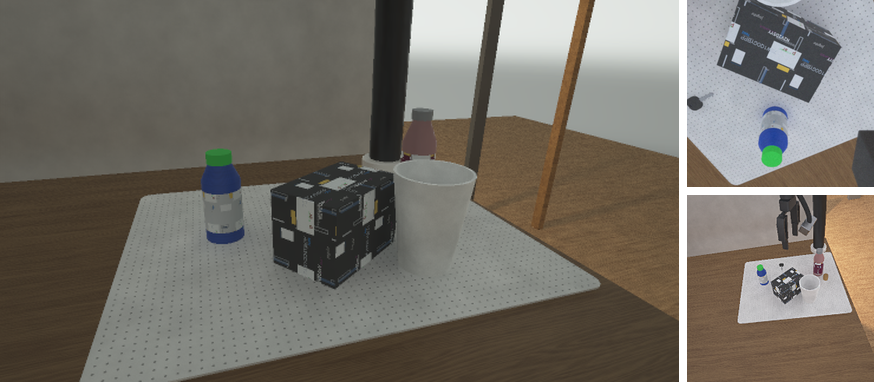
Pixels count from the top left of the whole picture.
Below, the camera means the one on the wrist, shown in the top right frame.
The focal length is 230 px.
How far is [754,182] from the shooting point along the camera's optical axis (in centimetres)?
51.4

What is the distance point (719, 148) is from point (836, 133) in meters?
0.24

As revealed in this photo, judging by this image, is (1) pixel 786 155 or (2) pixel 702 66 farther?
(1) pixel 786 155

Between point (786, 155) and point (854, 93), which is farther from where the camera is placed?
point (786, 155)

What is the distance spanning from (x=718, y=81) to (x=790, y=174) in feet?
0.84

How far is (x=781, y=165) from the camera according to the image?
1.595 ft

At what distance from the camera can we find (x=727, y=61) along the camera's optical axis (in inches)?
11.24

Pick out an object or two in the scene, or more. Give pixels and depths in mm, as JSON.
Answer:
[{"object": "box", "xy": [778, 49], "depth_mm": 277}, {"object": "key", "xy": [697, 101], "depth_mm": 415}, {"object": "bottle", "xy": [773, 136], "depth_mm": 347}]

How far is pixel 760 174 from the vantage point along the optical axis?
0.50 metres

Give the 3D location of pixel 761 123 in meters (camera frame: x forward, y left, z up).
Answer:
(0.392, 0.031, -0.051)

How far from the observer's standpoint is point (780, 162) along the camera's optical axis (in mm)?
333

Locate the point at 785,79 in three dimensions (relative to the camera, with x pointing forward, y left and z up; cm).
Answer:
(29.4, -0.6, 1.9)

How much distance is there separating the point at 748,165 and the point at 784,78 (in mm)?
269

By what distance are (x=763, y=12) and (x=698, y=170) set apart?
386 millimetres

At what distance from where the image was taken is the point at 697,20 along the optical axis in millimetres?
352

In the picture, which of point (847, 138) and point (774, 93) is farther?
point (847, 138)

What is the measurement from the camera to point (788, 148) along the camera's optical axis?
46.4 centimetres

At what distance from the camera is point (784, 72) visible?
0.29 metres
